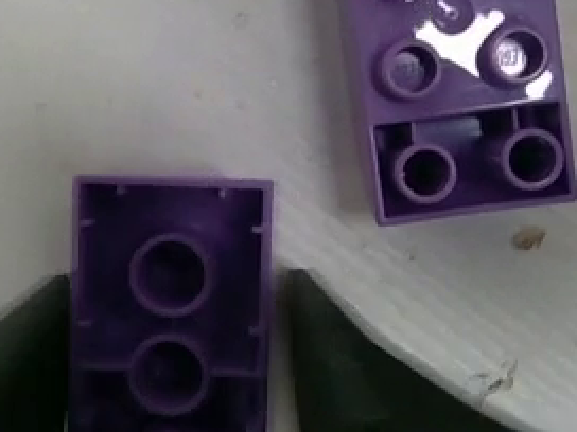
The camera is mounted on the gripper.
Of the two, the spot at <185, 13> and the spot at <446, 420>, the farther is the spot at <185, 13>.
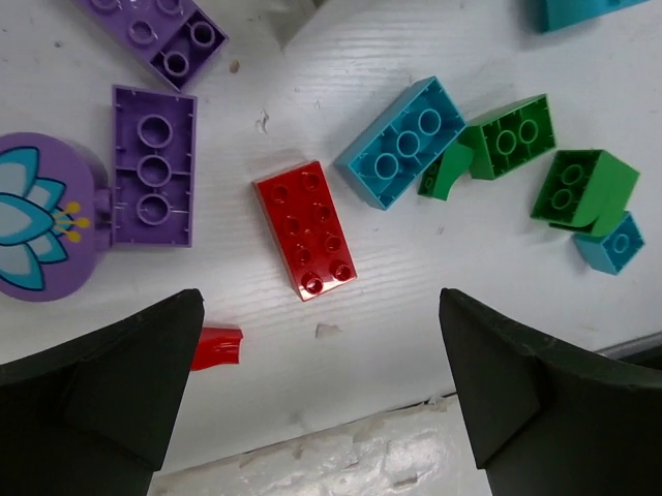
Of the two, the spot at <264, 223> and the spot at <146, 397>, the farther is the spot at <264, 223>.
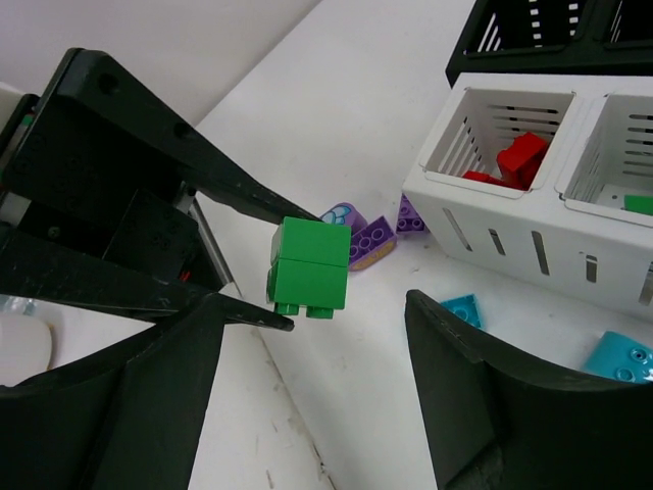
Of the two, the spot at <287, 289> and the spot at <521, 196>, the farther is the spot at <521, 196>.
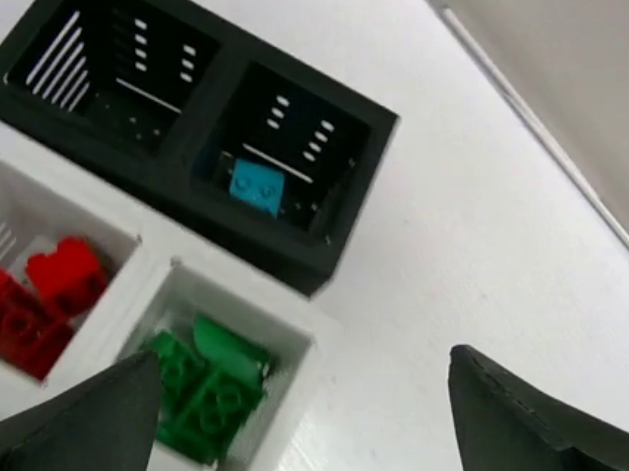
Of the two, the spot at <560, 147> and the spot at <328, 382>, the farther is the spot at <560, 147>.
